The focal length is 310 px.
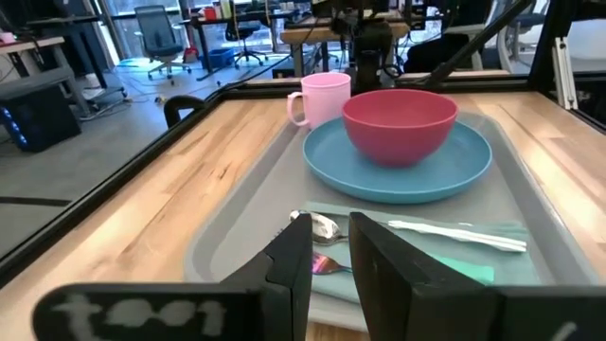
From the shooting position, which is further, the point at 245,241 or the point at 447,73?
the point at 447,73

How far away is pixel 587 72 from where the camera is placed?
61.9cm

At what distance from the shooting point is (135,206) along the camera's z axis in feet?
1.39

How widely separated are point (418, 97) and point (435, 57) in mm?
1774

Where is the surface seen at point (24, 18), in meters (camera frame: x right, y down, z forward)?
(-3.086, -1.704, 3.344)

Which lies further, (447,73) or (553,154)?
(447,73)

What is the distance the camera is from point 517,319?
37mm

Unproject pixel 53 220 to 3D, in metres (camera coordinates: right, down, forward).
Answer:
(-0.313, 0.058, 0.378)

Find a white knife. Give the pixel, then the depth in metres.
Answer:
(454, 235), 0.304 metres

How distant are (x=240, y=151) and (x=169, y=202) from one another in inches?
6.29

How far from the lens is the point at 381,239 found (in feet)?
0.27

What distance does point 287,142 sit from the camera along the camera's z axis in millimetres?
529

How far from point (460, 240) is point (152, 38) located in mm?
5086

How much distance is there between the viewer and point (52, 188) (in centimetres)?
232.2

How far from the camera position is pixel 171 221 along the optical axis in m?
0.39

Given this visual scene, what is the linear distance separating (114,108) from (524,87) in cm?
446.9

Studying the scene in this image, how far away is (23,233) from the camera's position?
1.86 meters
